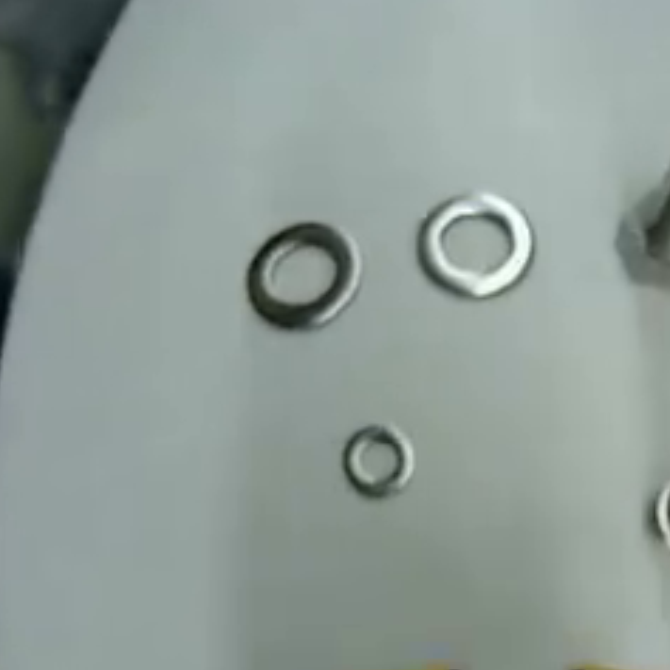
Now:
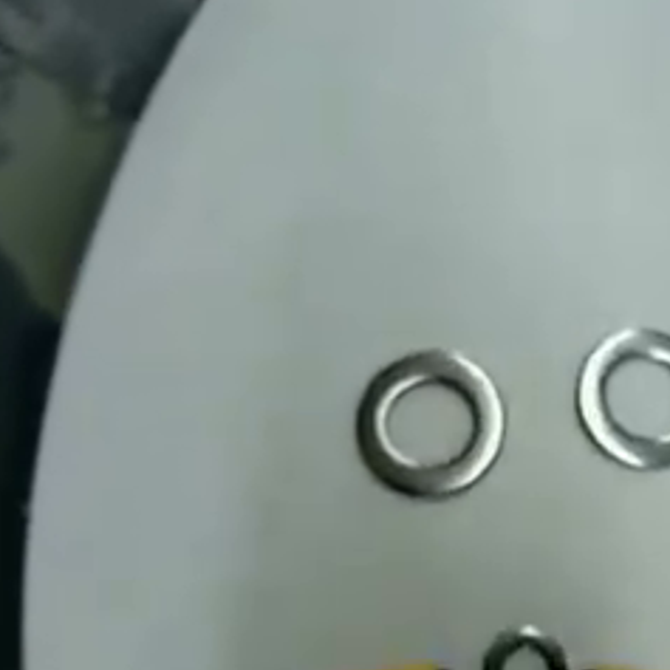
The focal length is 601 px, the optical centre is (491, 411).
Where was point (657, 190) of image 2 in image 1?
[497, 94]
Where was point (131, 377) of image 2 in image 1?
[78, 272]
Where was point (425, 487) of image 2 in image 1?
[298, 320]
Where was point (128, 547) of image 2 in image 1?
[71, 401]
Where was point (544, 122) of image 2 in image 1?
[407, 53]
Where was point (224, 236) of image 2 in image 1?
[153, 159]
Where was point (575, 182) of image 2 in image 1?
[428, 94]
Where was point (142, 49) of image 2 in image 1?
[88, 26]
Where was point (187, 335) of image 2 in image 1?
[123, 234]
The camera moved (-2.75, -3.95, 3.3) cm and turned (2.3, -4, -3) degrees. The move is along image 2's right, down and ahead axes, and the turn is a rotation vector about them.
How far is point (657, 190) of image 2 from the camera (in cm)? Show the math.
Match in image 1: (497, 94)
Lens distortion: too large to triangulate
Estimated depth ~ 16.5 cm
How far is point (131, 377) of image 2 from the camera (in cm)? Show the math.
Match in image 1: (78, 272)
Lens distortion: too large to triangulate
Estimated depth ~ 15.1 cm
